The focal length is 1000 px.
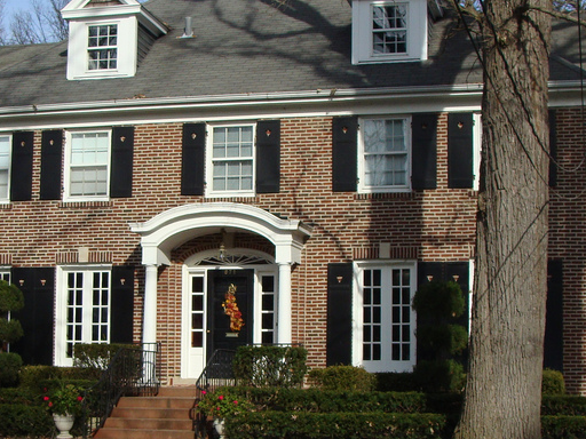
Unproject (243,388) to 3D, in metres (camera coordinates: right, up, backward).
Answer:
(-0.79, -2.70, -15.90)

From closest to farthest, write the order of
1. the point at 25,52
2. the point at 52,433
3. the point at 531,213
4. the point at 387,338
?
the point at 531,213
the point at 52,433
the point at 387,338
the point at 25,52

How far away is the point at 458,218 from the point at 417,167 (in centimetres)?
122

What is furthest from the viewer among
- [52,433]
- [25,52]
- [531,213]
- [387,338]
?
[25,52]

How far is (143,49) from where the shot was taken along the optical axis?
858 inches

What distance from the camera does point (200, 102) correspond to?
19475 mm

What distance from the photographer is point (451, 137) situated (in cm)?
1884

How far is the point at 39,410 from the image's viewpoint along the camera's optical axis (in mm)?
15271

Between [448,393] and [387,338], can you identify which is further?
[387,338]

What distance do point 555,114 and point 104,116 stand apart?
862cm

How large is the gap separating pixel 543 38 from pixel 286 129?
693cm

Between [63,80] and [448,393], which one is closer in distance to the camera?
[448,393]

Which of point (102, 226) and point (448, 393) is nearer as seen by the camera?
point (448, 393)

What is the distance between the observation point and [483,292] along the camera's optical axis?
13.1m

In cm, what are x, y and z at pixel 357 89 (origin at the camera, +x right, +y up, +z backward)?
(119, 242, -1902)

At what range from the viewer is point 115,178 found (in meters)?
20.0

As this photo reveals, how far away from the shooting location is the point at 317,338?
1872cm

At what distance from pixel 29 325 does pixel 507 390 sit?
10.6m

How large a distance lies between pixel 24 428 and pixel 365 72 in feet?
30.9

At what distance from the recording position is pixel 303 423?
579 inches

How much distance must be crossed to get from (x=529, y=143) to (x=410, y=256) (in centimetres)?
577

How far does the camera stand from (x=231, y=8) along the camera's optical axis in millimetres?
23539

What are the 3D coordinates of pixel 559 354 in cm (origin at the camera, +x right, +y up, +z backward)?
(468, -240, -1801)
